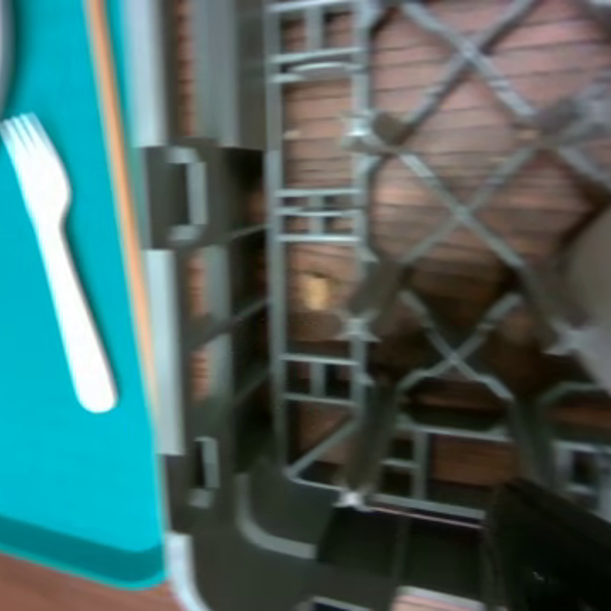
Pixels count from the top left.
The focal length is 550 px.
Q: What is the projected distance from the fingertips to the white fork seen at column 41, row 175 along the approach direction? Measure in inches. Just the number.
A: 8.3
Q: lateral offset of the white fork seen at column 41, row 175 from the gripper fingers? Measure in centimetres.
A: left by 9.7
